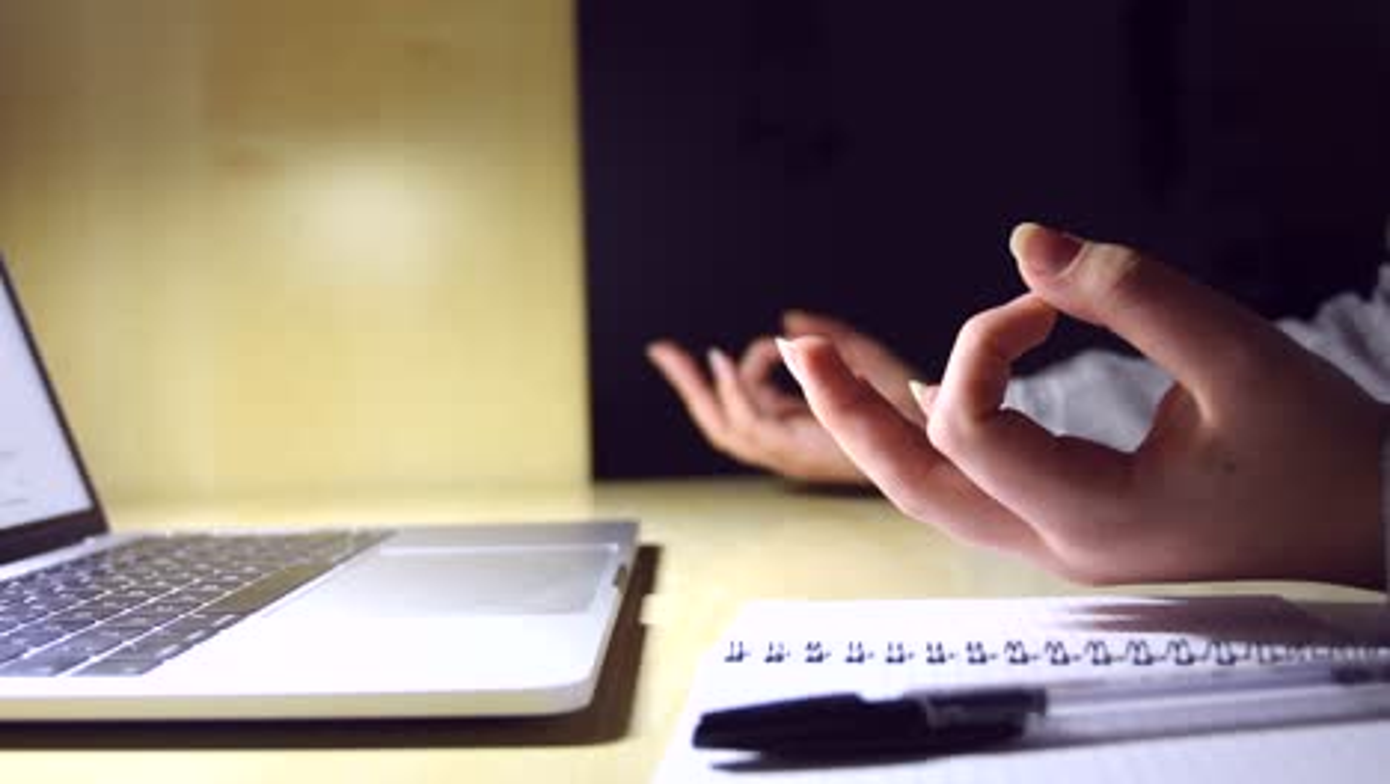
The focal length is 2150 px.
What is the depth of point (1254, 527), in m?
0.489
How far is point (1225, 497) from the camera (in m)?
0.484
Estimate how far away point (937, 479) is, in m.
0.511
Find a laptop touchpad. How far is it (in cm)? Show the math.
Pixel: (461, 583)
Opposite edges: (286, 607), (610, 568)
Span in pixels = √((610 − 286)² + (607 − 568)²) = 326 px
Physical span ≈ 8.5 cm
Depth = focal length × physical span / span in pixels = 2150 × 8.5 / 326 = 56.1 cm
